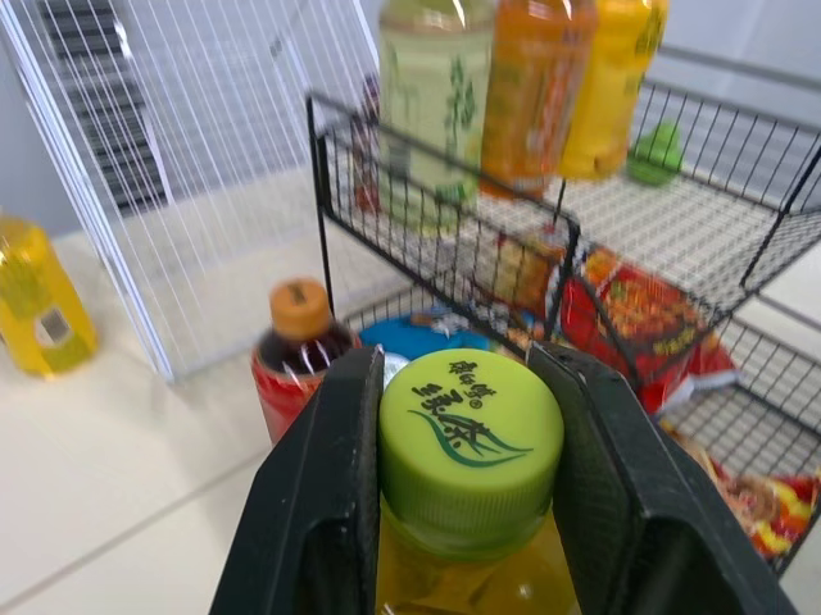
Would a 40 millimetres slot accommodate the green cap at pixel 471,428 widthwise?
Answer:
Yes
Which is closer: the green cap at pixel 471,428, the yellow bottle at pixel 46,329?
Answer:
The green cap
